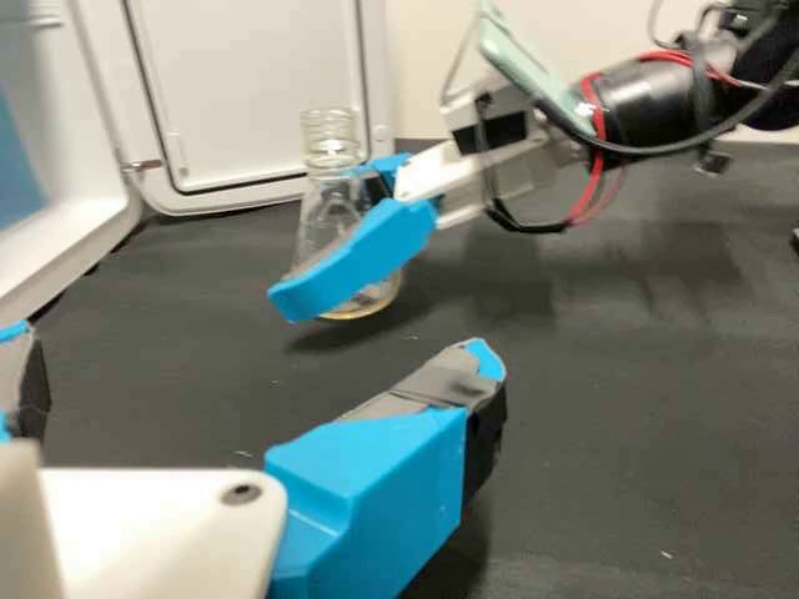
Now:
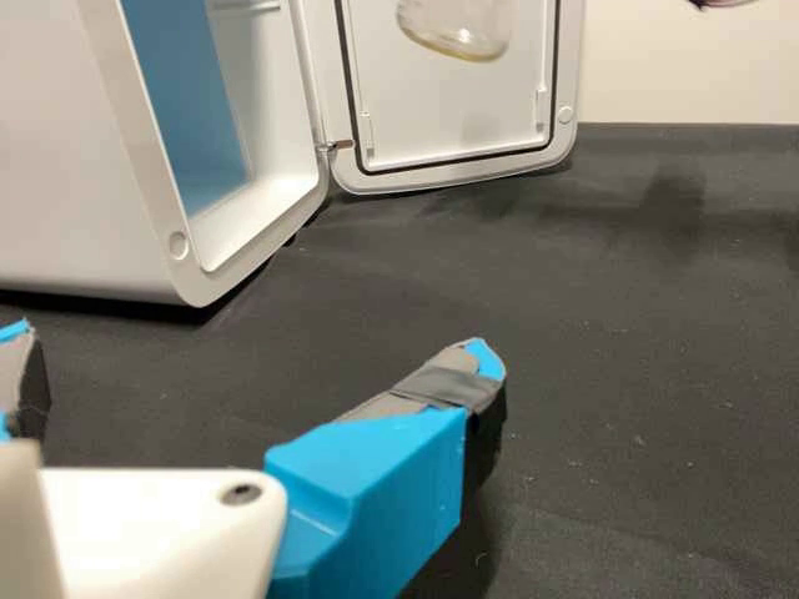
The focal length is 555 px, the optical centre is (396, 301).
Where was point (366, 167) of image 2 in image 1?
[180, 187]
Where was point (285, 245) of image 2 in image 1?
[87, 273]
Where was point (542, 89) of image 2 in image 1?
[355, 109]
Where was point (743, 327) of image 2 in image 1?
[514, 325]
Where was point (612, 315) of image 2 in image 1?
[407, 322]
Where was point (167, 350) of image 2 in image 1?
out of view
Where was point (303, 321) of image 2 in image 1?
[96, 356]
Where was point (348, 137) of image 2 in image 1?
[157, 157]
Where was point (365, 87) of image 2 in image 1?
[170, 107]
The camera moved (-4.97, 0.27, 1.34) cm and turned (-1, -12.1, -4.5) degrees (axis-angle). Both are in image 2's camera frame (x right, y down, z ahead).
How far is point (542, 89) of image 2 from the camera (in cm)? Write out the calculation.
Match in image 1: (355, 109)
Lens distortion: small
Without the rotation = (355, 109) rotated by (1, 12.1, 4.5) degrees = (489, 98)
Shift in x = 489 − 542 = -53 px
Pixels from centre = 489 − 396 = 93 px
Depth = (focal length × move right − pixels from centre × move ahead) / shift = (555 × (-4.97) − 93 × 1.34) / (-53) = (-2758.35 − 124.62) / (-53) = -2882.97 / (-53) = 54.4 cm
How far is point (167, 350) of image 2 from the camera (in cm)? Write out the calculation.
Match in image 1: out of view, so can't triangulate
Estimated depth ≈ 35.7 cm
